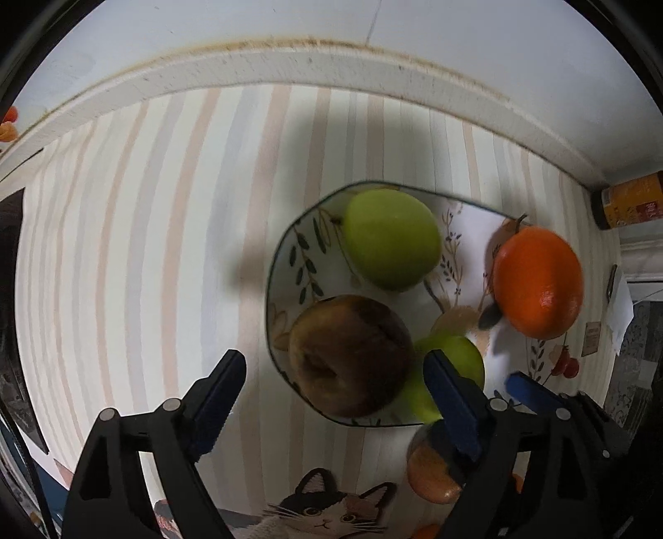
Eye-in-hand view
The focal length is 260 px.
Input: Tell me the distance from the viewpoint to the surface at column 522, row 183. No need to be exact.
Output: 0.20m.
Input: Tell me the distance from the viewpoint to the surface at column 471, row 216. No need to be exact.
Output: 0.16m.
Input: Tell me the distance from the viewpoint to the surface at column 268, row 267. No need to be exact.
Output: 0.17m.
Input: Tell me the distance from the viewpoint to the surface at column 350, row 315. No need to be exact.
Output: 0.11m.
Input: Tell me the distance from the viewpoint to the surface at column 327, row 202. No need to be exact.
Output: 0.14m.
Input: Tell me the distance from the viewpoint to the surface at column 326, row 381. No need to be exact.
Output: 0.11m.
